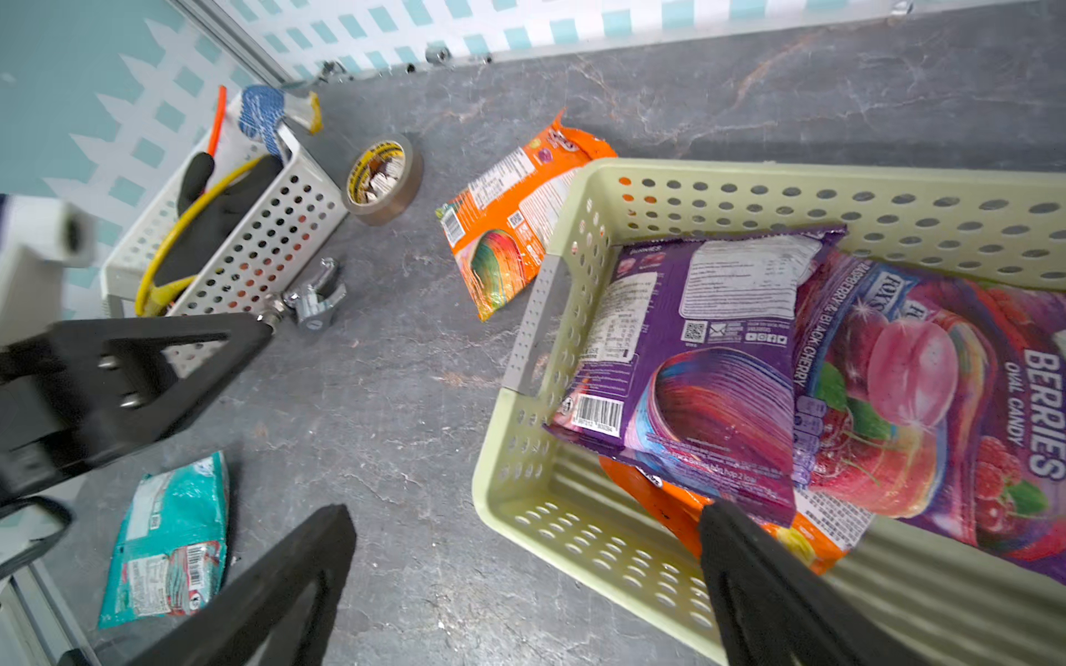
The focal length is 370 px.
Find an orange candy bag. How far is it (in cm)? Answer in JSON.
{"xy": [501, 218], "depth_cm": 31.7}
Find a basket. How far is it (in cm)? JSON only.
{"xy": [583, 509], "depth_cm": 25.2}
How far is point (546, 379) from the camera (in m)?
0.241
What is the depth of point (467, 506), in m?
0.288
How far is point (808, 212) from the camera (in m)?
0.206
